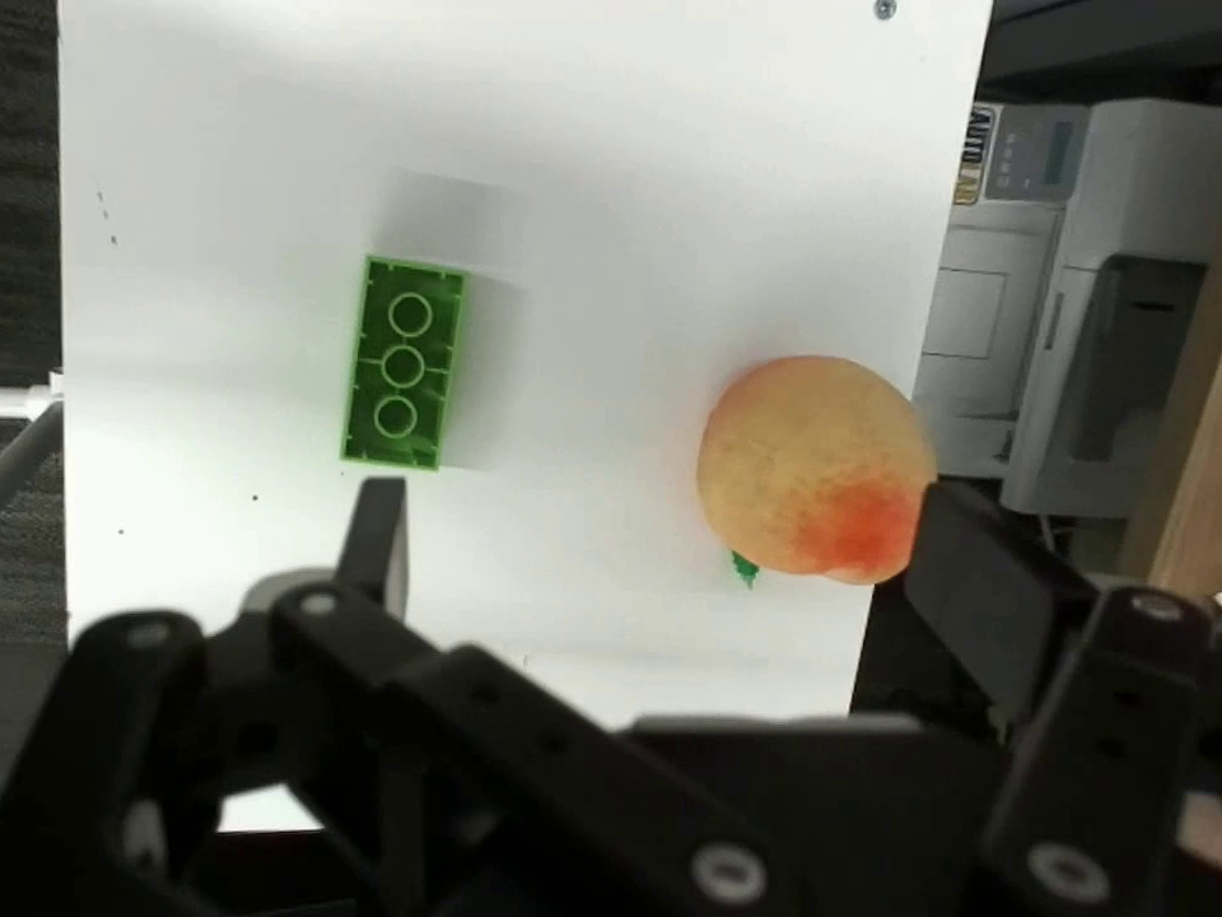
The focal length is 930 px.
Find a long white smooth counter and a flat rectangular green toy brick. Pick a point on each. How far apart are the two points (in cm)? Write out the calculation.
Long white smooth counter: at (217, 320), depth ≈ 30.3 cm
Flat rectangular green toy brick: at (404, 363), depth ≈ 29.8 cm
Difference in the image plane ≈ 6.3 cm
Depth difference = 30.3 - 29.8 = 0.5 cm
Distance = √(difference in the image plane² + depth difference²) = √(6.3² + 0.5²) = 6.3 cm
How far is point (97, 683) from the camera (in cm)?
9.8
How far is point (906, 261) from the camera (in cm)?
33.3
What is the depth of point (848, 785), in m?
0.09
